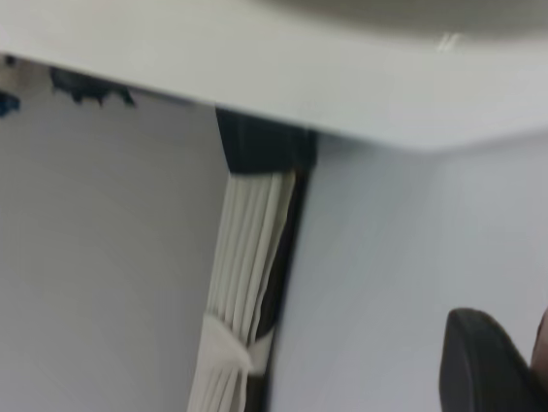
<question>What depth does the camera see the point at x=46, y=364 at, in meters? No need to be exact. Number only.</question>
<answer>1.45</answer>
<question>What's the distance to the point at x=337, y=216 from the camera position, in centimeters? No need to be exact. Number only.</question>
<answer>101</answer>
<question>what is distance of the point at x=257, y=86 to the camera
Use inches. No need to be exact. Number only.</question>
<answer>22</answer>
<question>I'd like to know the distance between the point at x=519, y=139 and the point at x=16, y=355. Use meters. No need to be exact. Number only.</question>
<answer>1.29</answer>
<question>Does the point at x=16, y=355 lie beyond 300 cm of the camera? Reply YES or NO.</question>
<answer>NO</answer>
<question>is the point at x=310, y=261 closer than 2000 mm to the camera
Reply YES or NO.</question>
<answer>YES</answer>
